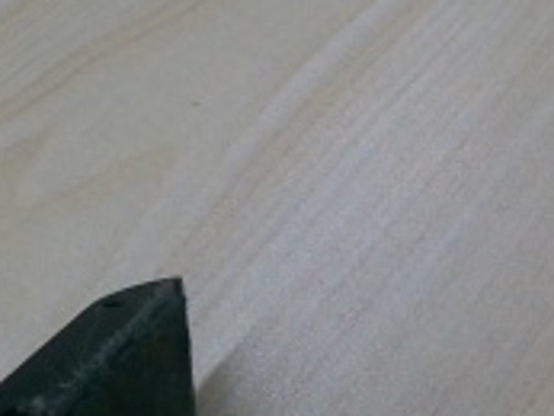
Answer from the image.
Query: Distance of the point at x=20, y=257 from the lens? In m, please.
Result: 0.125
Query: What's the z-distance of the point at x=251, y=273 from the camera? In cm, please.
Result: 11.6
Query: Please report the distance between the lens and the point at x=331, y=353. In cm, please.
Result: 10.6
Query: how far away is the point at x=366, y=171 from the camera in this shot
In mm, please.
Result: 124
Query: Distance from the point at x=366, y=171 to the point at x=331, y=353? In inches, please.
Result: 1.4
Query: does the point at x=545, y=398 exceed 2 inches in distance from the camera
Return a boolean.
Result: True
